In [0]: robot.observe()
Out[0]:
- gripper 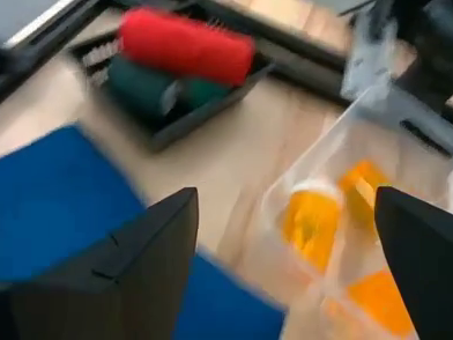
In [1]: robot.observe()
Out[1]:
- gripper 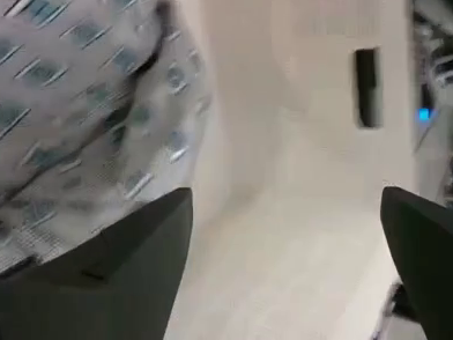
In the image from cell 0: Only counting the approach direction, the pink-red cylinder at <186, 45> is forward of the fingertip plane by 210 mm.
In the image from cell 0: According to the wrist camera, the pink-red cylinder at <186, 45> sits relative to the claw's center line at 21 mm up.
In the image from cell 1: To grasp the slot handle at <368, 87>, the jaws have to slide right.
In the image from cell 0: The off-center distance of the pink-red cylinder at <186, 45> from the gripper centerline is 67 mm to the left.
